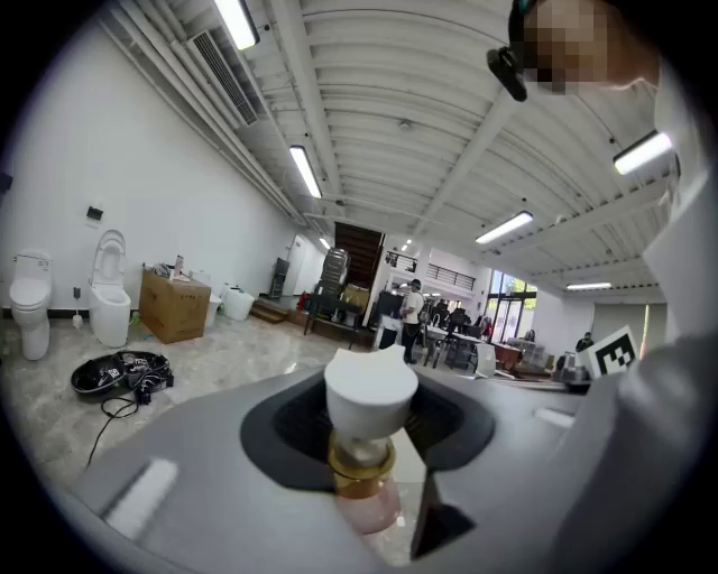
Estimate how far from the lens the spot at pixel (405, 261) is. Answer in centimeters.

470.0 cm

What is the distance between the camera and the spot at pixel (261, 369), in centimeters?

153.4 cm

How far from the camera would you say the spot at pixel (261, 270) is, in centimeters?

369.4 cm

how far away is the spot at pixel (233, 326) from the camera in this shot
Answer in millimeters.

2260 mm

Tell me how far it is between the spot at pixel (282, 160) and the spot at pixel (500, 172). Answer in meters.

3.198 m

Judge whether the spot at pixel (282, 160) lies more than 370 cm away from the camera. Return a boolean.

false

